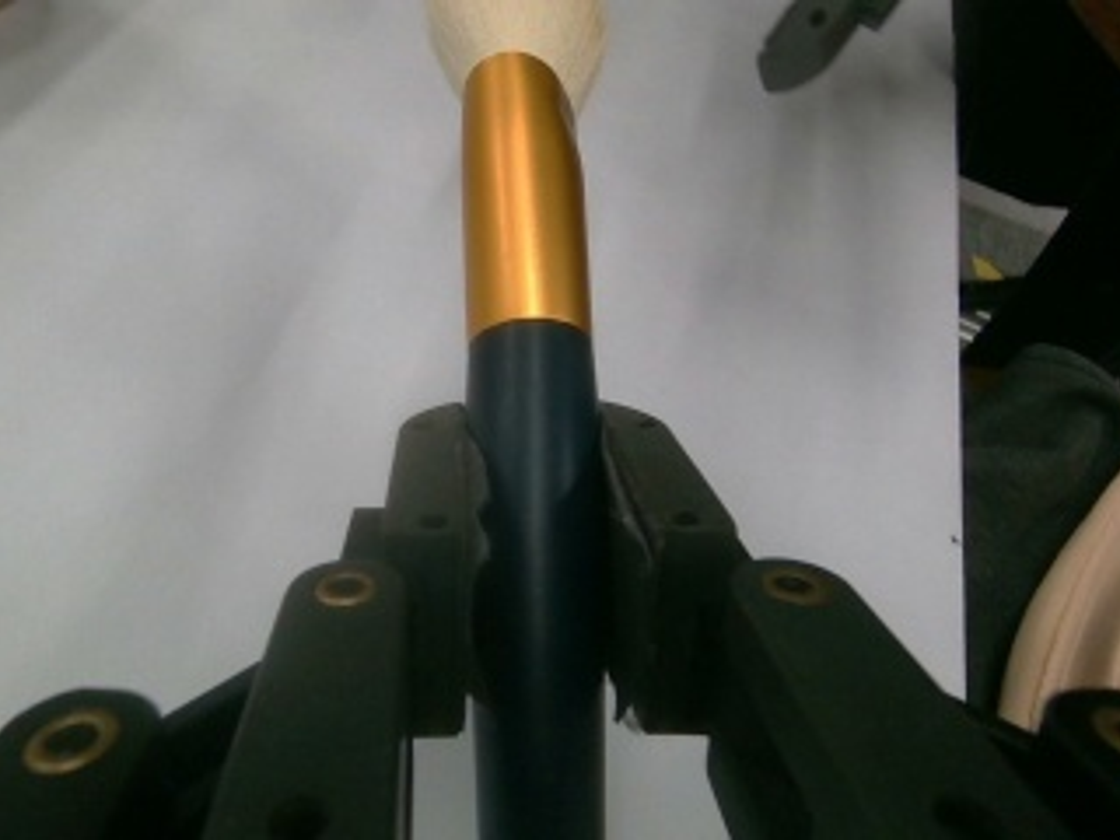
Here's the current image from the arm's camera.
- Before I do anything, I need to know how wide the gold ferrule is.
- Approximately 15mm.
